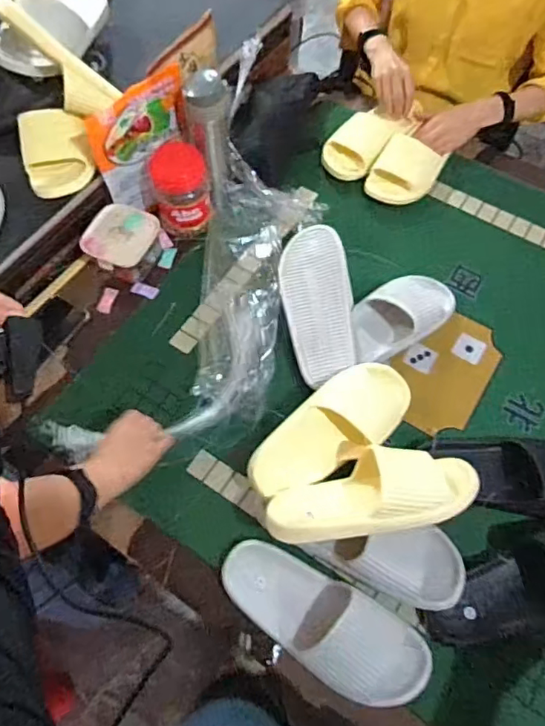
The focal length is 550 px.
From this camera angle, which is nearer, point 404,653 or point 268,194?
point 404,653

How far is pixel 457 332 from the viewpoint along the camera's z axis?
866 millimetres

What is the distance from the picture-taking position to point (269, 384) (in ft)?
2.573

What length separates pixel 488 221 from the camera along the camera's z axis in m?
0.944

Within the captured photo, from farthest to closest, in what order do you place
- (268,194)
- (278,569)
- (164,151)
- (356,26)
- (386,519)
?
(356,26), (268,194), (164,151), (278,569), (386,519)

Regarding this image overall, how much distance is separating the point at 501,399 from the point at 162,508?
514 millimetres

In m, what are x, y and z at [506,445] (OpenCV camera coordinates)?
(0.314, 0.111, 0.737)

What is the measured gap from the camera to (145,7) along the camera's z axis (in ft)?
3.858

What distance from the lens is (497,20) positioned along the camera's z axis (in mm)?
955

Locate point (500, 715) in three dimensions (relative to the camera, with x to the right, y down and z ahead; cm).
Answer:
(26.8, 41.4, 64.6)

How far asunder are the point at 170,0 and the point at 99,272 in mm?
680

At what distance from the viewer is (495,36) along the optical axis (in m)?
0.974

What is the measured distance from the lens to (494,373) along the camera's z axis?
0.832 metres

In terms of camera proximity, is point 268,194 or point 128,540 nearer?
point 128,540

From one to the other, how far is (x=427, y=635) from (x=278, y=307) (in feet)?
1.613

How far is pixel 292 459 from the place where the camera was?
72.7 cm

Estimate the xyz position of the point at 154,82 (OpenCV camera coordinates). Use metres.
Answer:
(-0.173, -0.410, 0.802)

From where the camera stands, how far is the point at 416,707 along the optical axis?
64.2cm

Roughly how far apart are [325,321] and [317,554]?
12.79 inches

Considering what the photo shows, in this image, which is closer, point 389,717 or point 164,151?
point 389,717

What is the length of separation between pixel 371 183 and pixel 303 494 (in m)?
0.570

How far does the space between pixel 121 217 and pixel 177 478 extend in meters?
0.430

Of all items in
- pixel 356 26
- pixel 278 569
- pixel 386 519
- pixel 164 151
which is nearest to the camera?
pixel 386 519
